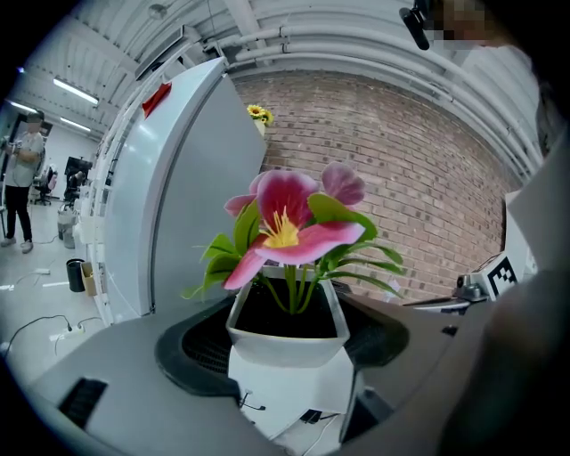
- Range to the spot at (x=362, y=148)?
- 695 millimetres
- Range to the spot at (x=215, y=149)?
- 404 millimetres
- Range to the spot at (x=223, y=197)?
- 523 millimetres
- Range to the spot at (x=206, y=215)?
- 456 millimetres
